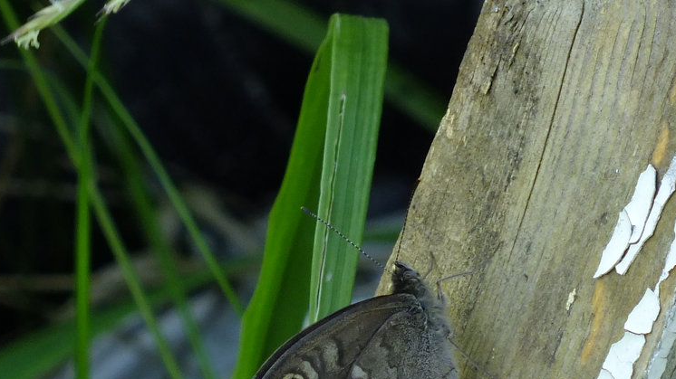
the green grass blade near [348, 156] distance to camera: 16 cm
point [504, 238] distance to camera: 15 cm
point [574, 275] distance to camera: 14 cm
point [577, 185] distance to camera: 14 cm
point [593, 151] distance to camera: 14 cm
dist point [593, 151] to the green grass blade near [348, 156]: 3 cm
